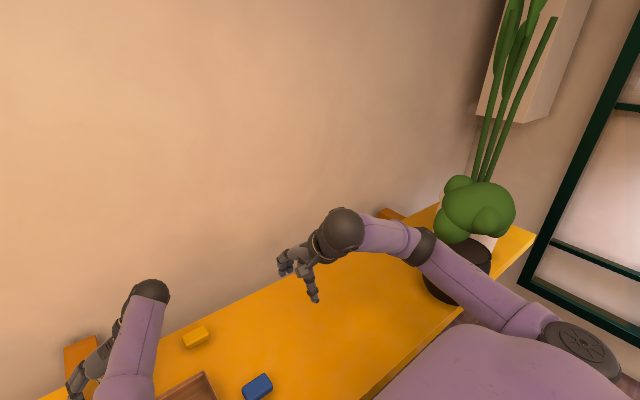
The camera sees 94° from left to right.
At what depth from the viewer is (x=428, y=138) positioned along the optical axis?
1584 mm

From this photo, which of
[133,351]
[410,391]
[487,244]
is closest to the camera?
[410,391]

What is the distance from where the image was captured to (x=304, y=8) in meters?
0.873

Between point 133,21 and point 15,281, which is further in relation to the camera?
point 15,281

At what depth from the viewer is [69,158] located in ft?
2.166

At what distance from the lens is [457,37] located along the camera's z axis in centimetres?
140.4

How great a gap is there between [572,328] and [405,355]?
38.0cm

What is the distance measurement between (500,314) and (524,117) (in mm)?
1221

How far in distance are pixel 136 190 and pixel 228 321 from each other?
42.5 cm

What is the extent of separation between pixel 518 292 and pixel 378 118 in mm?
1598

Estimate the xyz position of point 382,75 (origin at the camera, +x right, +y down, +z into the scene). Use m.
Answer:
(0.248, -0.493, 1.184)

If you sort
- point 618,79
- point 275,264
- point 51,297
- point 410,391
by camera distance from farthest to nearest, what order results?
point 618,79, point 275,264, point 51,297, point 410,391

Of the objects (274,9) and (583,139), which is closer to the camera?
(274,9)

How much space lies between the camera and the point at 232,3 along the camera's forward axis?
748 mm

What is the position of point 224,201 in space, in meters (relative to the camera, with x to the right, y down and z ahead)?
(-0.303, 0.005, 0.949)

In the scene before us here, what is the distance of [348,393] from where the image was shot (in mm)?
662

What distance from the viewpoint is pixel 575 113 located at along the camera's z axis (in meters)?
1.514

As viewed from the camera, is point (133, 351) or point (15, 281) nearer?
point (133, 351)

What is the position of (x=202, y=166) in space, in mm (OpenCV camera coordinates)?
(-338, -96, 859)

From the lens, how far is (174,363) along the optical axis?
70.8 centimetres

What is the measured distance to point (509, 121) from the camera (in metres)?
0.978

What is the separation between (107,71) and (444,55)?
1.341 metres

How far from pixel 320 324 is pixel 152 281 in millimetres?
442
